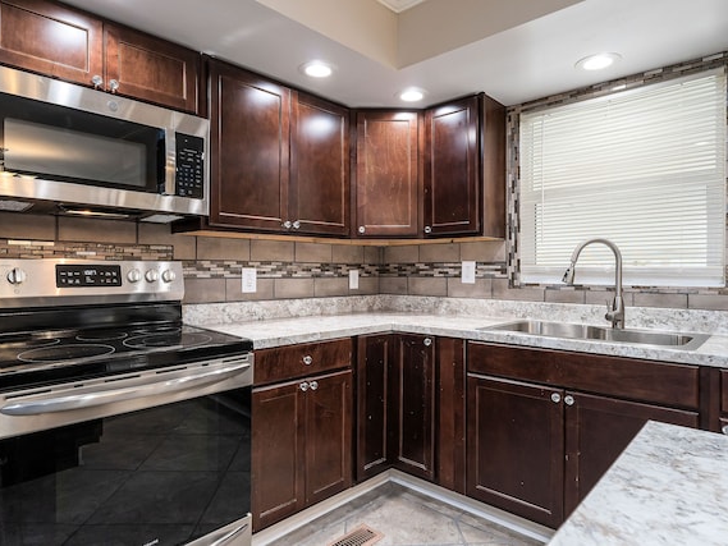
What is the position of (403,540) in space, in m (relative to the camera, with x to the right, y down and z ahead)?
(0.16, 1.11, 1.94)

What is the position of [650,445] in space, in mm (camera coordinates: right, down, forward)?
(431, 260, 705)

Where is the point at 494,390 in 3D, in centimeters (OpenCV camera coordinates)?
(57, 51, 203)

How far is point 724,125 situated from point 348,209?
1770 millimetres

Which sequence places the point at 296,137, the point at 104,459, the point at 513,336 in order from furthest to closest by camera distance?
the point at 296,137 > the point at 513,336 > the point at 104,459

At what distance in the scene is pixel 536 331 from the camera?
248 cm

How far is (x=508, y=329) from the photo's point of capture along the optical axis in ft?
7.83

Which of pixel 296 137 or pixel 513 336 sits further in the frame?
pixel 296 137

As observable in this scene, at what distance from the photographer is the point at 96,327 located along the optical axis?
73.8 inches

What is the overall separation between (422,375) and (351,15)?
164 cm

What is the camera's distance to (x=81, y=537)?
1.32 meters

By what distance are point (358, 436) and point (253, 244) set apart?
1.12m

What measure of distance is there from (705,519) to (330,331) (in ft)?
5.42

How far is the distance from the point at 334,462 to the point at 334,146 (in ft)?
5.24

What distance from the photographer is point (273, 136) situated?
7.29 feet

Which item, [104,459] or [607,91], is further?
[607,91]

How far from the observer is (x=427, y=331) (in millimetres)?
2219

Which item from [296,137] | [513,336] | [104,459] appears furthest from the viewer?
[296,137]

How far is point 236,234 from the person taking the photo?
2.16 metres

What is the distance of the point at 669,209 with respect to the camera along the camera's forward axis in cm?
219

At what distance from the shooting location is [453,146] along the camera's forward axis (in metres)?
2.52

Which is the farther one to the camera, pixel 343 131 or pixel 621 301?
pixel 343 131

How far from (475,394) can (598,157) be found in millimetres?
1370
